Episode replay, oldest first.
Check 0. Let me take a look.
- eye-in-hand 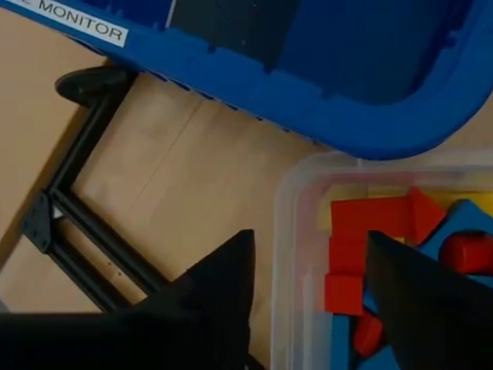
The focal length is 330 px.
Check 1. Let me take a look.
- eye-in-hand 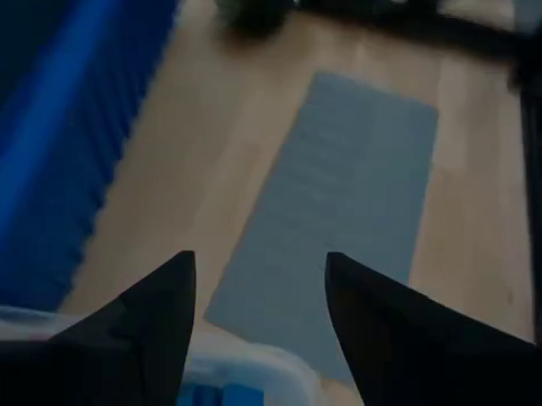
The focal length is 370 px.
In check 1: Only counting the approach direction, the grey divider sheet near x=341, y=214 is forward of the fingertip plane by 0.299m.
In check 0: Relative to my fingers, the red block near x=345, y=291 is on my right.
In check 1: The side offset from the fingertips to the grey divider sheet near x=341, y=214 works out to 0.118m to the right.
